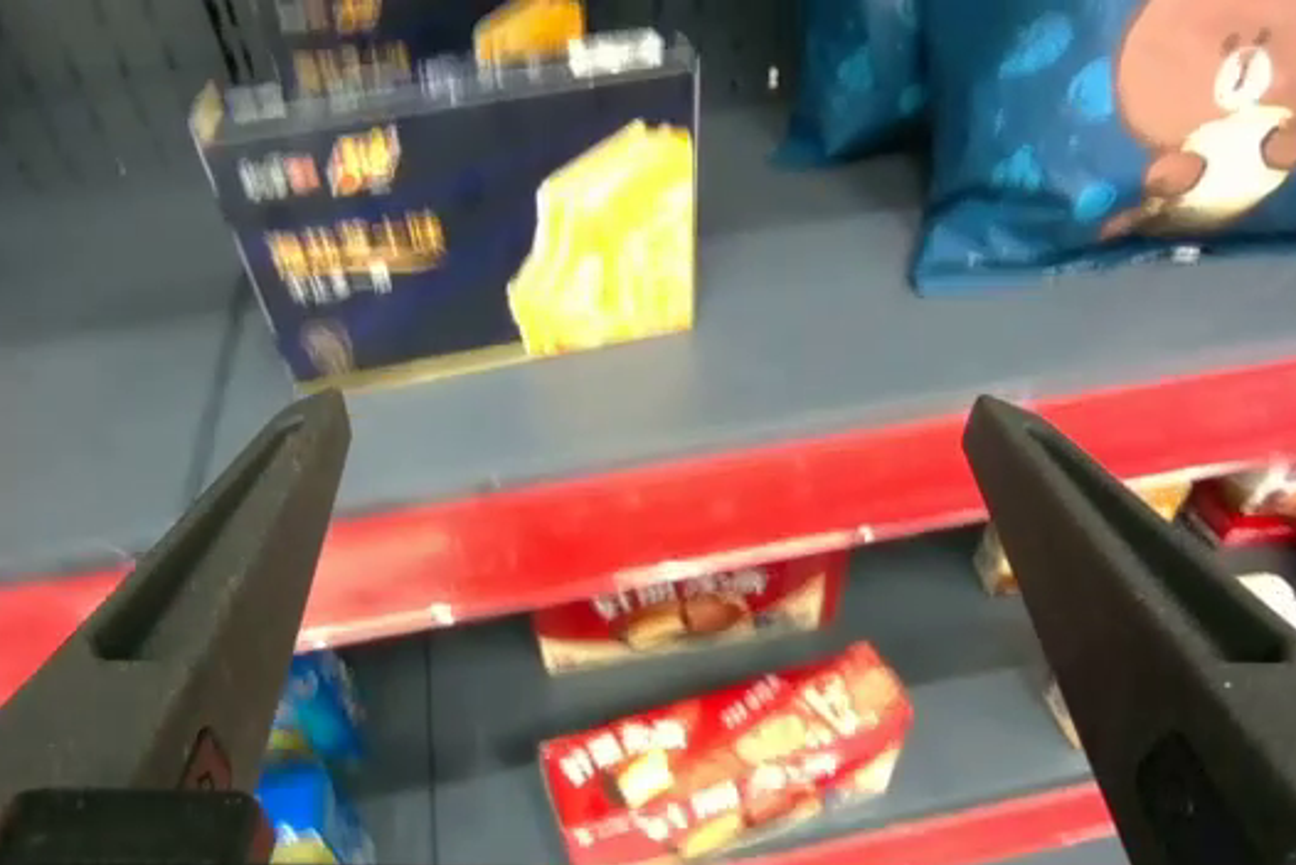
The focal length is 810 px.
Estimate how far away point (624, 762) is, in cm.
52.1
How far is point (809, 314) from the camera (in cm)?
34.1
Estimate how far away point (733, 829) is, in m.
0.54
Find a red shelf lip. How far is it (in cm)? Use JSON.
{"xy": [513, 550], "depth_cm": 29.3}
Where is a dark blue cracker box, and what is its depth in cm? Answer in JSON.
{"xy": [457, 208], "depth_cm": 28.8}
